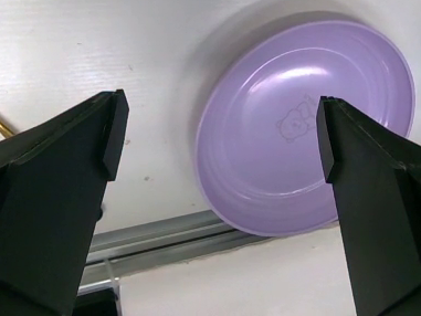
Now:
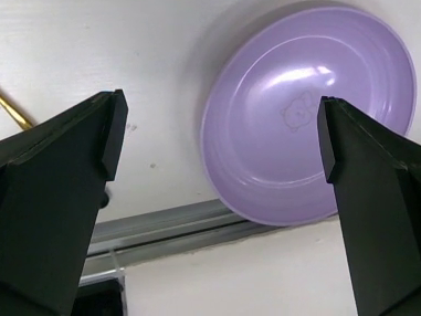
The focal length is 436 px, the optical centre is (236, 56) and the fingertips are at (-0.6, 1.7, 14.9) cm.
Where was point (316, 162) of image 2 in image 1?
[312, 171]
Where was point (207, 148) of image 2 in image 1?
[201, 160]
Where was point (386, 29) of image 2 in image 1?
[385, 41]
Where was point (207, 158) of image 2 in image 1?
[200, 170]
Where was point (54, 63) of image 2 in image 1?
[45, 79]
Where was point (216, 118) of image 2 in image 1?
[210, 131]
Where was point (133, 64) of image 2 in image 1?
[126, 79]
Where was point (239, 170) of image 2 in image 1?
[233, 181]
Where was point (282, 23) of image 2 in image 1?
[279, 36]
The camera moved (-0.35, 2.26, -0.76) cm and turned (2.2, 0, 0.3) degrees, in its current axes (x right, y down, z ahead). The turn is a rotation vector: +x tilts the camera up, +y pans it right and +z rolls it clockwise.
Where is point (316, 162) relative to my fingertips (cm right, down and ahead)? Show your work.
In image 1: (312, 171)
Lens distortion: small
Corrected for the turn = (312, 171) rotated by (-2.2, 0, -0.3) degrees = (313, 189)
Disparity in y = 189 - 162 = 27 px
Pixels from centre = 189 - 56 = 133 px
Depth = (focal length × move down - pixels from centre × move ahead) / disparity = (436 × 2.26 - 133 × (-0.76)) / 27 = (985.36 - (-101.08)) / 27 = 1086.44 / 27 = 40.2 cm
Right of the camera ≈ 7.5 cm
Down from the camera ≈ 10.0 cm
Offset = (right, down, depth) - fingertips = (7.5, 10.0, 40.2) - (-0.6, 1.7, 14.9) = (8.1, 8.3, 25.3) cm
Between the fingers? no
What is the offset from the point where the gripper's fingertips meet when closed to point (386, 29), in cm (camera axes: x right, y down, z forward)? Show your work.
In image 1: (385, 41)
Lens distortion: small
Corrected for the turn = (385, 41) rotated by (-2.2, 0, -0.3) degrees = (385, 57)
Disparity in y = 57 - 29 = 28 px
Pixels from centre = 57 - 56 = 1 px
Depth = (focal length × move down - pixels from centre × move ahead) / disparity = (436 × 2.26 - 1 × (-0.76)) / 28 = (985.36 - (-0.76)) / 28 = 986.12 / 28 = 35.2 cm
Right of the camera = (x - centre x) × depth / focal length = (386 - 236) × 35.2 / 436 = 12.1 cm
Down from the camera = (y - centre y) × depth / focal length = (29 - 56) × 35.2 / 436 = -2.2 cm
Offset = (right, down, depth) - fingertips = (12.1, -2.2, 35.2) - (-0.6, 1.7, 14.9) = (12.7, -3.9, 20.3) cm
Between the fingers? no
